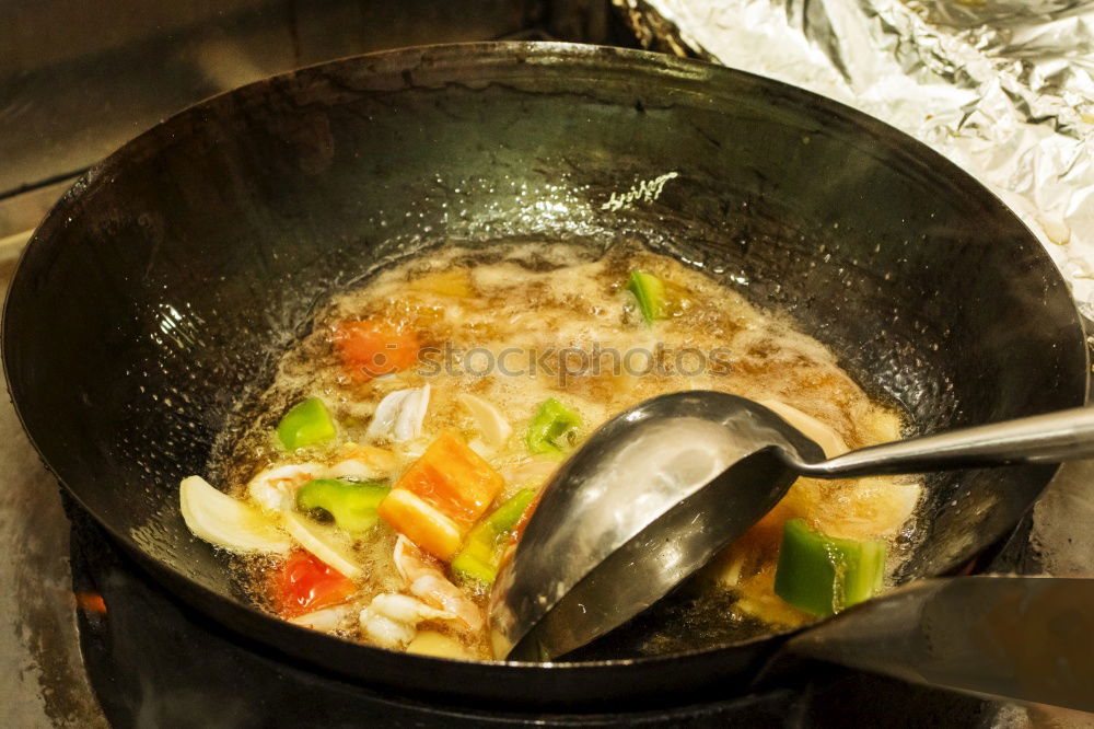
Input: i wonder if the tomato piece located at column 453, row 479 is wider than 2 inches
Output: No.
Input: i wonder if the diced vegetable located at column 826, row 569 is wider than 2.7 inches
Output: No.
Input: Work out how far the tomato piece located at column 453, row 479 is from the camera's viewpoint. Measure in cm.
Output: 39.2
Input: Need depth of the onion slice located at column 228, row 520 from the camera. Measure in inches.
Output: 15.4
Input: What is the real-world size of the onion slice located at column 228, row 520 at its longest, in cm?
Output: 4.1
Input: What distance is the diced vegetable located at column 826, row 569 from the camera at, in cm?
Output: 36.3
